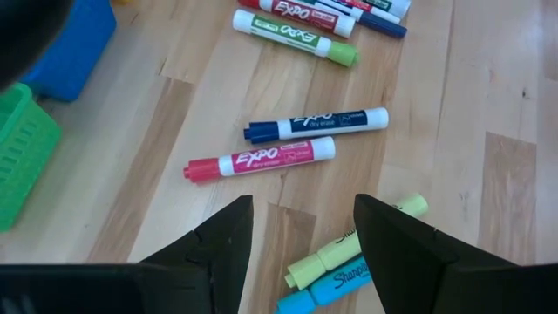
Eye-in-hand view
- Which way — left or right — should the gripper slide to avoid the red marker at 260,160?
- right
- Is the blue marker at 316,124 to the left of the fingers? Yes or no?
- no
